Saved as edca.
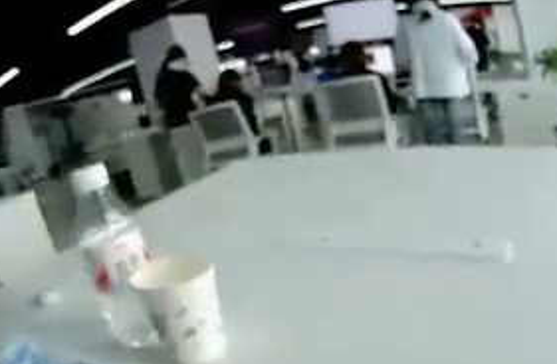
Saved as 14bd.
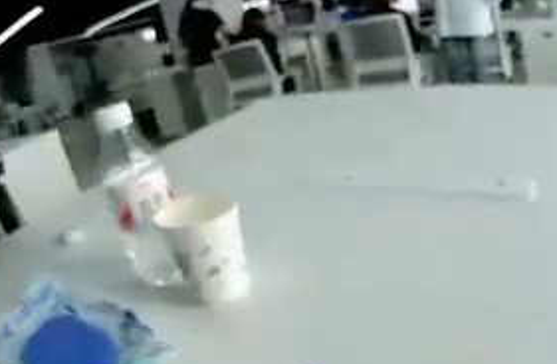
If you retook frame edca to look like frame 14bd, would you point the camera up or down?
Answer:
Down.
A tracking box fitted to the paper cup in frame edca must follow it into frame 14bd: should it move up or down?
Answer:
Up.
